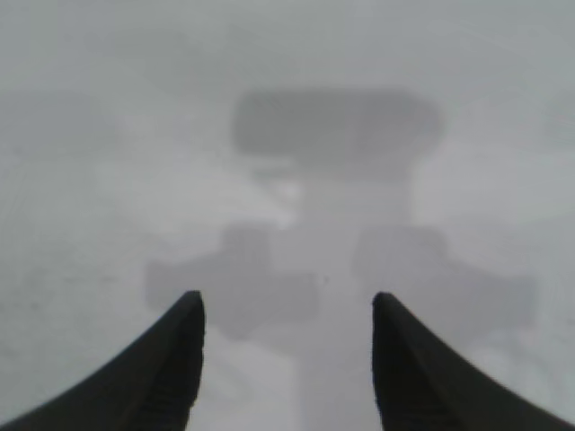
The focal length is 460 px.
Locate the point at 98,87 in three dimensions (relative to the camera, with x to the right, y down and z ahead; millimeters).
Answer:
(-77, -47, 184)

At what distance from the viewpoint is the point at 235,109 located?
180 millimetres

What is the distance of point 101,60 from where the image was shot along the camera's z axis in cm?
18.3

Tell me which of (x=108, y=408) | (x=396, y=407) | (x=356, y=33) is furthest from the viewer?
(x=356, y=33)

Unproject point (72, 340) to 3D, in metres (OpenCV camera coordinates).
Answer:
(-0.094, 0.058, 0.198)

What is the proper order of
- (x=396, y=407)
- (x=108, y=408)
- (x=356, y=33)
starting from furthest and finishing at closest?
(x=356, y=33), (x=396, y=407), (x=108, y=408)

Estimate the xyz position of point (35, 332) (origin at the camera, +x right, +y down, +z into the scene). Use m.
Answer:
(-0.110, 0.054, 0.199)

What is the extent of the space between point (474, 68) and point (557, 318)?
106 millimetres

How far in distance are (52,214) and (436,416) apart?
0.558ft

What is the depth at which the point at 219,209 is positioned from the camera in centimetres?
18.5

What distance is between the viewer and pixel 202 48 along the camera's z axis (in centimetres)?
17.9

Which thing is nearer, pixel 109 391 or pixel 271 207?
pixel 109 391

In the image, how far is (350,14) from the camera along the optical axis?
172 millimetres

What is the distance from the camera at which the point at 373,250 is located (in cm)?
18.5

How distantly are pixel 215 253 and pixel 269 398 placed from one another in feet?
0.225

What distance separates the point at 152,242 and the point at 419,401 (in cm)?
13.3

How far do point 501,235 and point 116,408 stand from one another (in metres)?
0.158

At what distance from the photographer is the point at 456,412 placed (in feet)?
0.232

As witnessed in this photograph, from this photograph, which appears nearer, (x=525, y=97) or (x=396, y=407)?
(x=396, y=407)

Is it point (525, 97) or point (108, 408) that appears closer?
point (108, 408)

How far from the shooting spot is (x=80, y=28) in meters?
0.183

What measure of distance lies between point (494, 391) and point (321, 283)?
0.113 metres

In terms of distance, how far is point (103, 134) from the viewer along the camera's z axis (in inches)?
7.29
